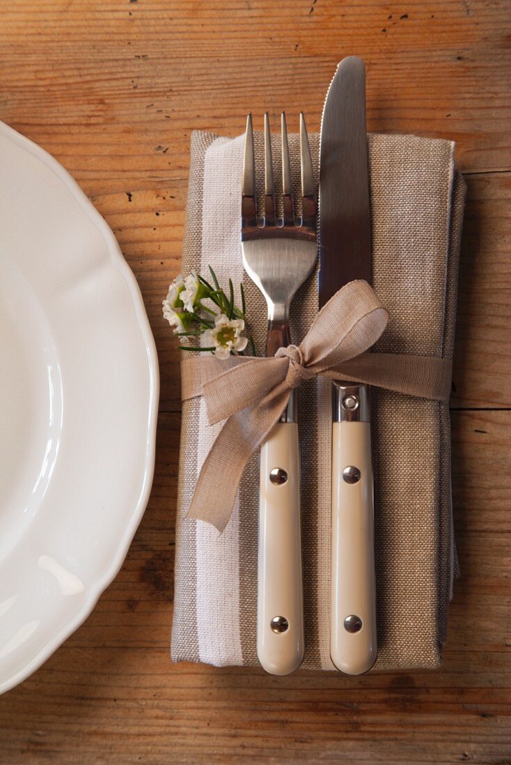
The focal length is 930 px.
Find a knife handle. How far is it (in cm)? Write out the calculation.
Pixel: (353, 533)
Edges: (351, 383), (353, 672)
Span in the image = √((353 − 351)² + (672 − 383)²) = 289 px
Actual span ≈ 10.5 cm
Depth = focal length × actual span ÷ span in the image = 930 × 10.5 ÷ 289 = 33.8 cm
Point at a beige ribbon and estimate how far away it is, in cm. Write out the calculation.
Pixel: (284, 373)
Edges: (188, 512), (388, 320)
Span in the image = √((388 − 188)² + (512 − 320)²) = 277 px
Actual span ≈ 10.1 cm
Depth = focal length × actual span ÷ span in the image = 930 × 10.1 ÷ 277 = 33.9 cm
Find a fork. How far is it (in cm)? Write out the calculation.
Pixel: (280, 452)
Edges: (280, 674), (283, 115)
Span in the image = √((283 − 280)² + (674 − 115)²) = 559 px
Actual span ≈ 20.4 cm
Depth = focal length × actual span ÷ span in the image = 930 × 20.4 ÷ 559 = 33.9 cm
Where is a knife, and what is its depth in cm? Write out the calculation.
Pixel: (350, 396)
Edges: (345, 60), (355, 671)
Span in the image = √((355 − 345)² + (671 − 60)²) = 611 px
Actual span ≈ 22.5 cm
Depth = focal length × actual span ÷ span in the image = 930 × 22.5 ÷ 611 = 34.2 cm
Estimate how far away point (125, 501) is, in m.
0.362
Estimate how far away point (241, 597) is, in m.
0.353
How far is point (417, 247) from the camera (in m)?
0.352
